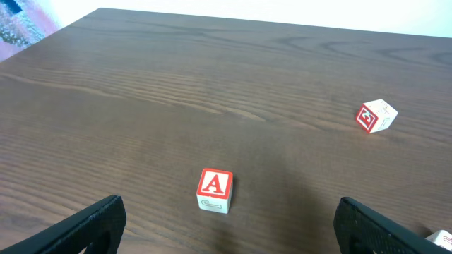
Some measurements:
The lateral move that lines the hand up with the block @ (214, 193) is 1 cm left.
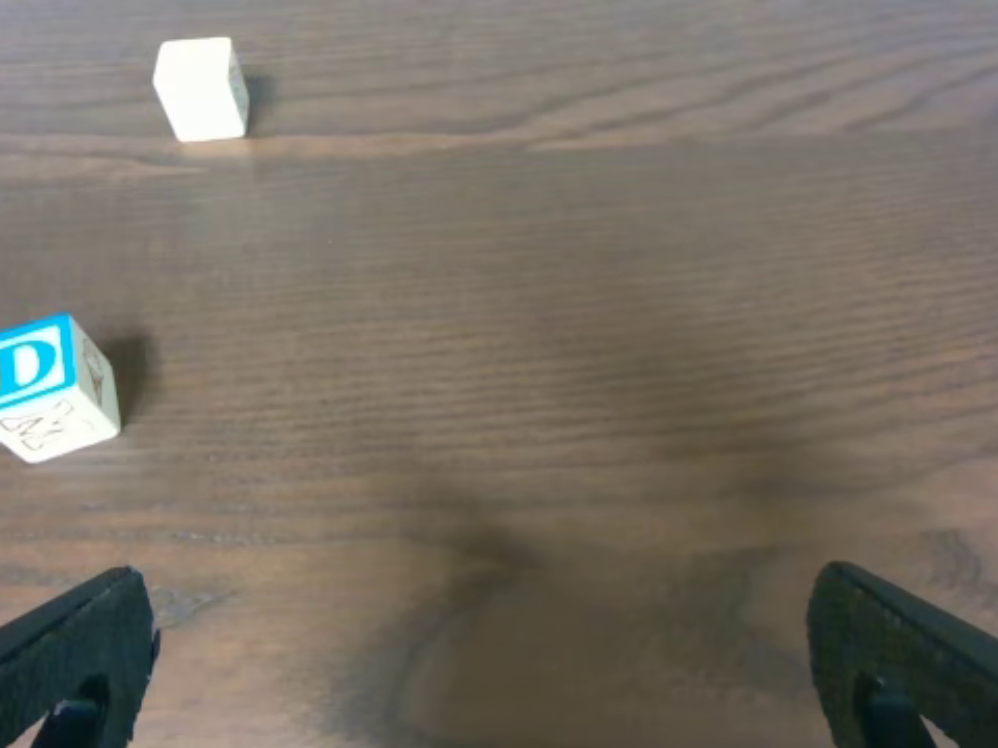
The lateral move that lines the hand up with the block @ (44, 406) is 12 cm left.
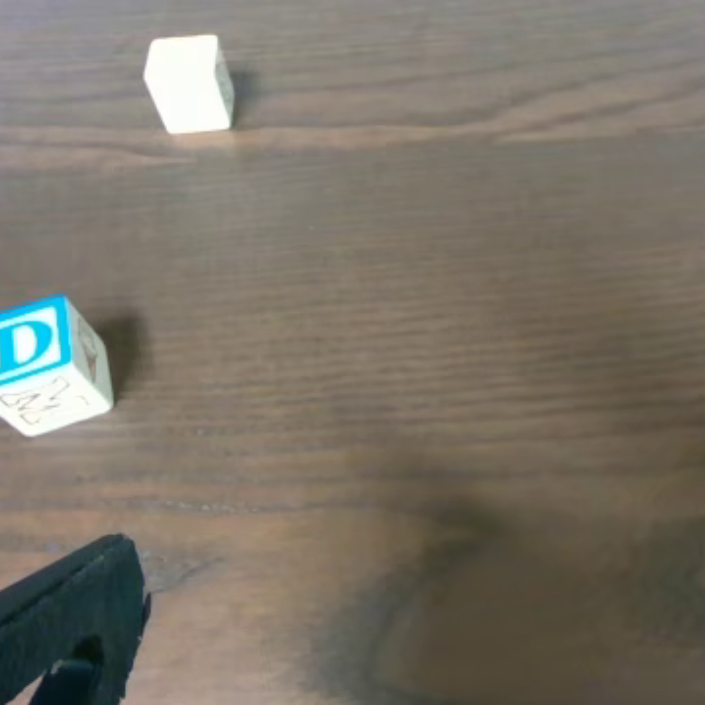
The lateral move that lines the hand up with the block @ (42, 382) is 12 cm left.
